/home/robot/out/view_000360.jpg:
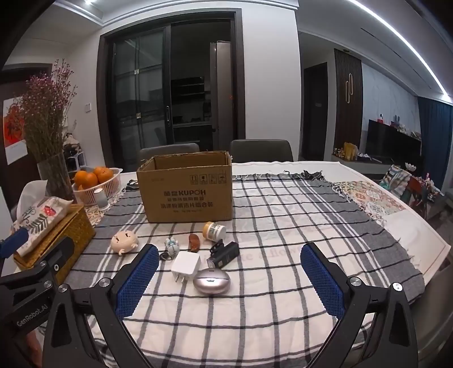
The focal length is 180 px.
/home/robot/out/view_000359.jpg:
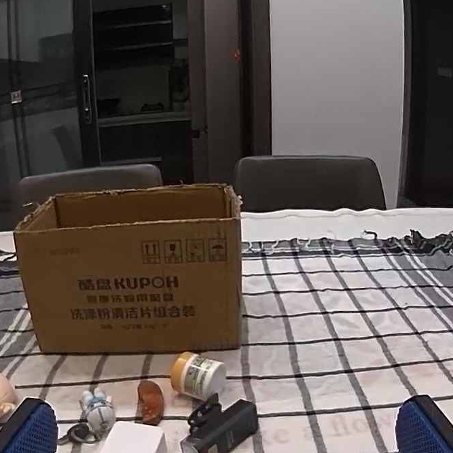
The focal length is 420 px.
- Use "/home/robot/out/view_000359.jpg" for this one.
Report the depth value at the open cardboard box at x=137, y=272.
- approximately 40.2 centimeters
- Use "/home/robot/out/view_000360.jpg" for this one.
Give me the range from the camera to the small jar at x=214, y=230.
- approximately 36.5 centimeters
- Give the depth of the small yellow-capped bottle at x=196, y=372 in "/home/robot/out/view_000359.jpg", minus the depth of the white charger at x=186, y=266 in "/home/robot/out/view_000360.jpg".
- 7.7 centimeters
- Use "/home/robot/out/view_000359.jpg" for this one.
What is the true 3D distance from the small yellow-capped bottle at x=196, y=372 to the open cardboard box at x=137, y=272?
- approximately 11.4 centimeters
